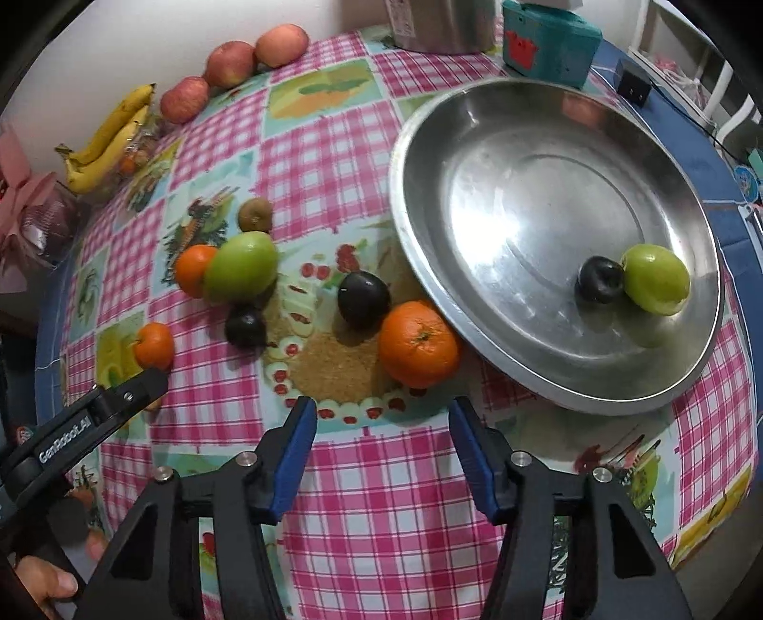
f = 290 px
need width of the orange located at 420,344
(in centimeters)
Approximately 3.3 cm
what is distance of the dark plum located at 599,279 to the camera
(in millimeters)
Approximately 118 mm
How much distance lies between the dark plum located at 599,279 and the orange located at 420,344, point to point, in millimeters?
Approximately 101 mm
